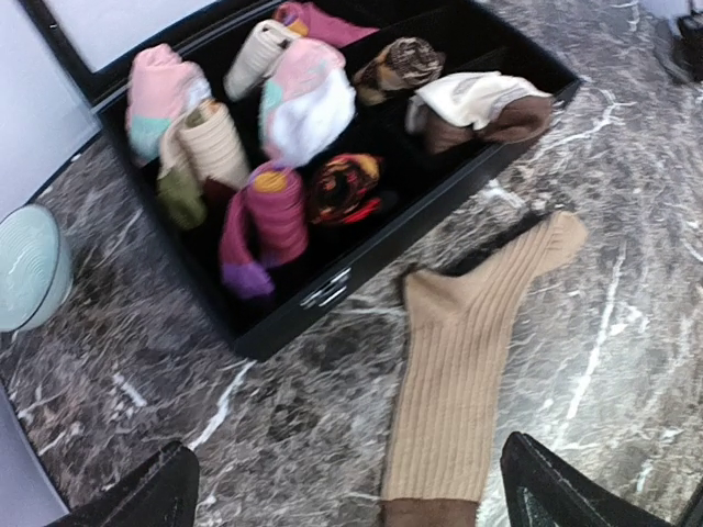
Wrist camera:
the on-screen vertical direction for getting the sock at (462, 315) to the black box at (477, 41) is up
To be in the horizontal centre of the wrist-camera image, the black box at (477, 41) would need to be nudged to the left.
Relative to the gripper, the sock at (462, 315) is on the right.
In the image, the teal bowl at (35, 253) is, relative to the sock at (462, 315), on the left.
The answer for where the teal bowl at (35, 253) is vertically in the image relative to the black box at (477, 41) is down.
